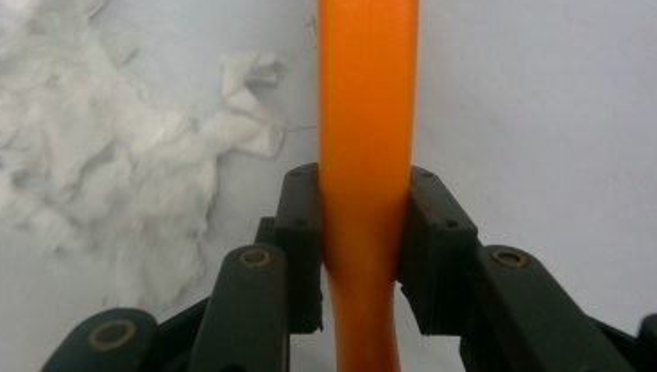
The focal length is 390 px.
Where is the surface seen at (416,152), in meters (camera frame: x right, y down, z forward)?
(0.038, -0.014, 0.169)

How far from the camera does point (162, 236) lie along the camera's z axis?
0.17m

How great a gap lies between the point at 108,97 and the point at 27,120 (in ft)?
0.12

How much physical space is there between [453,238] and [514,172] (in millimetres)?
107

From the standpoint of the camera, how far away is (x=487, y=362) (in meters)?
0.07

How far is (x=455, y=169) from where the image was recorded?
168 millimetres

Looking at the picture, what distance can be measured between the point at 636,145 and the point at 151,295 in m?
0.22

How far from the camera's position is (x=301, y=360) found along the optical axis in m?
0.17

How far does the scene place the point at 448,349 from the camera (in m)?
0.17

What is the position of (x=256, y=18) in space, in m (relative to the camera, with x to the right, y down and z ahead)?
(-0.033, -0.077, 0.176)

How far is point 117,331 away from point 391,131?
63 millimetres

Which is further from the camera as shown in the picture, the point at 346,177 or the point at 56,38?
the point at 56,38

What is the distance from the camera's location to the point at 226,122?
17.3 cm

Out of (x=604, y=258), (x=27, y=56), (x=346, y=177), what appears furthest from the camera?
(x=27, y=56)

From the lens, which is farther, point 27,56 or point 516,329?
point 27,56

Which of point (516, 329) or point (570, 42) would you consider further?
point (570, 42)

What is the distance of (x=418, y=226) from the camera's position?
0.08 meters

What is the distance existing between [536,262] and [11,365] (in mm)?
219

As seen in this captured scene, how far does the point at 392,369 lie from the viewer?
0.10 m

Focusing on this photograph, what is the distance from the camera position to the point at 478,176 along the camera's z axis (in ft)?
0.55

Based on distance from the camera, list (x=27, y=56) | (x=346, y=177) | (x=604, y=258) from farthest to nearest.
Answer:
(x=27, y=56) > (x=604, y=258) > (x=346, y=177)

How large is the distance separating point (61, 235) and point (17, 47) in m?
0.10

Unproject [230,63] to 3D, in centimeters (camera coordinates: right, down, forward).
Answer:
(-4.5, -5.6, 17.4)
